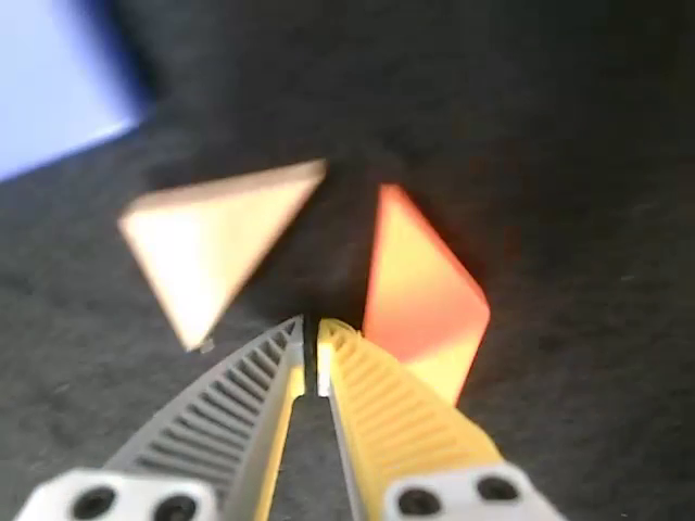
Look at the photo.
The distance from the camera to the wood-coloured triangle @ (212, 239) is 11 cm.
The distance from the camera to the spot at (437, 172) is 11 cm.
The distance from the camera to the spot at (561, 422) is 15 cm.
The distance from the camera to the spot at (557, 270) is 12 cm.
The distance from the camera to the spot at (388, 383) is 10 cm.
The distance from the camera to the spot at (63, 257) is 11 cm.
